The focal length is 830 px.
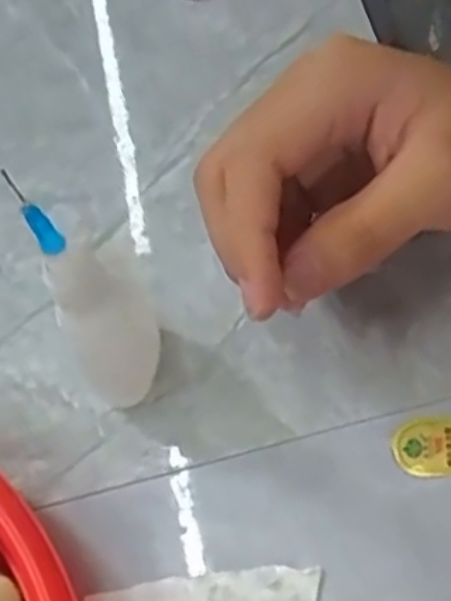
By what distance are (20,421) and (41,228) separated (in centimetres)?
8.9

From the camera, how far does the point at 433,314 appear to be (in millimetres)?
276

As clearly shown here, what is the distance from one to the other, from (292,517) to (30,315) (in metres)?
0.120

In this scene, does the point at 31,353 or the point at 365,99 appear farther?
the point at 31,353

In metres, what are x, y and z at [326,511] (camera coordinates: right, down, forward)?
(0.030, 0.064, 0.246)

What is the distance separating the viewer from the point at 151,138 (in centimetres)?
33.5

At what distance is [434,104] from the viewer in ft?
0.783

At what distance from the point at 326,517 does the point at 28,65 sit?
235mm

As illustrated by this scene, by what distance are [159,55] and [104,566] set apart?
214 mm

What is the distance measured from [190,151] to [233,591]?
0.558 feet

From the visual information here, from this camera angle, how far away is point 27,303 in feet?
1.000

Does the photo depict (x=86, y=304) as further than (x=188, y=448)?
No

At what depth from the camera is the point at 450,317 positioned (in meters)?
0.273

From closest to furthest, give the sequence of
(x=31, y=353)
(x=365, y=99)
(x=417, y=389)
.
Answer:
(x=365, y=99), (x=417, y=389), (x=31, y=353)

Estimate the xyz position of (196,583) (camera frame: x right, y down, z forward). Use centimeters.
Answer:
(-0.9, 8.3, 24.2)

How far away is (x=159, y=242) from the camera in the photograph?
0.307 metres

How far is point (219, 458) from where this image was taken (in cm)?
26.1

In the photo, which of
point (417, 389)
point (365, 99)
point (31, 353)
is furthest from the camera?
point (31, 353)

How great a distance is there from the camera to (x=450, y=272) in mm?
281

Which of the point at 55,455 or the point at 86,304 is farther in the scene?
the point at 55,455

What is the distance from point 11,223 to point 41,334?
5.1cm

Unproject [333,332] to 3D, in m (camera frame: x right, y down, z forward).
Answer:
(0.036, 0.011, 0.278)

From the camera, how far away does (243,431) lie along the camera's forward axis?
264 mm
